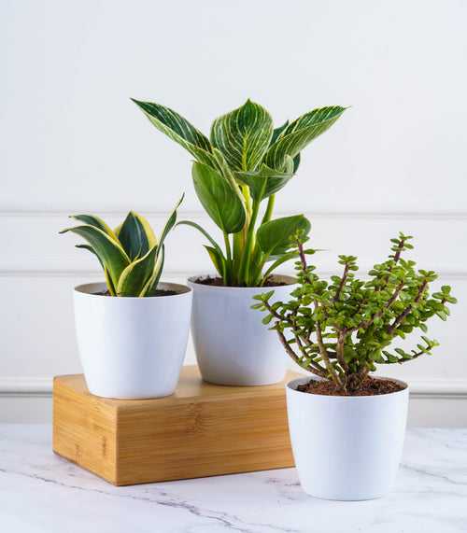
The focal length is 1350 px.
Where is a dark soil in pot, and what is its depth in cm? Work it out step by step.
Position in the image: (361, 391)
Edges: (297, 388), (404, 386)
Size in pixels = √((404 - 297)² + (388 - 386)²) = 107 px
Real size ≈ 11.0 cm
Depth = focal length × real size / size in pixels = 1350 × 11.0 / 107 = 138.8 cm
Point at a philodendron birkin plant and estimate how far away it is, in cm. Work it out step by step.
Position in the image: (243, 229)
Edges: (234, 383), (248, 100)
Size in pixels = √((248 - 234)² + (383 - 100)²) = 283 px
Real size ≈ 30.6 cm
Depth = focal length × real size / size in pixels = 1350 × 30.6 / 283 = 146.0 cm
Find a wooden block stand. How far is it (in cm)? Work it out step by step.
Position in the image: (171, 429)
Edges: (53, 431), (287, 429)
Size in pixels = √((287 - 53)² + (431 - 429)²) = 234 px
Real size ≈ 24.7 cm
Depth = focal length × real size / size in pixels = 1350 × 24.7 / 234 = 142.5 cm
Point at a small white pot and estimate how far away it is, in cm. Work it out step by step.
Position in the image: (346, 441)
Edges: (289, 427), (401, 455)
Size in pixels = √((401 - 289)² + (455 - 427)²) = 115 px
Real size ≈ 11.5 cm
Depth = focal length × real size / size in pixels = 1350 × 11.5 / 115 = 135.0 cm
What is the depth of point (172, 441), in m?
1.408
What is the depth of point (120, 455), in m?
1.384
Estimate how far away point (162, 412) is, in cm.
140.0
